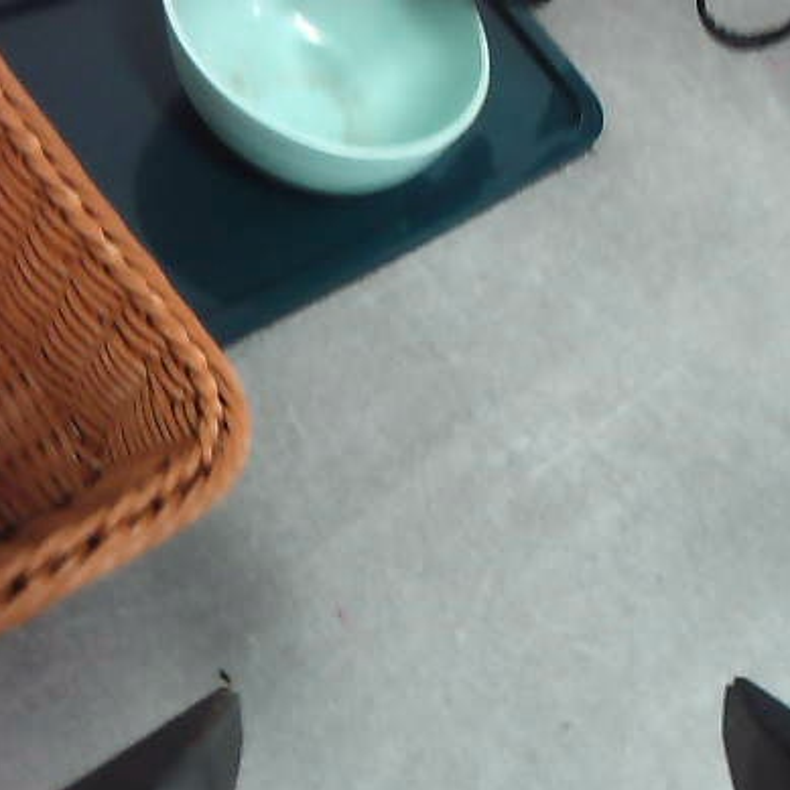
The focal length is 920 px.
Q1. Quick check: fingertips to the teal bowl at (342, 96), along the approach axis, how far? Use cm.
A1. About 32.5 cm.

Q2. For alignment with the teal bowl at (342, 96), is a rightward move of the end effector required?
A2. Nope.

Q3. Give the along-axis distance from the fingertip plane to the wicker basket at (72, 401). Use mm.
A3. About 181 mm.

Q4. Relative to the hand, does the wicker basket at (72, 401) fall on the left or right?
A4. Left.

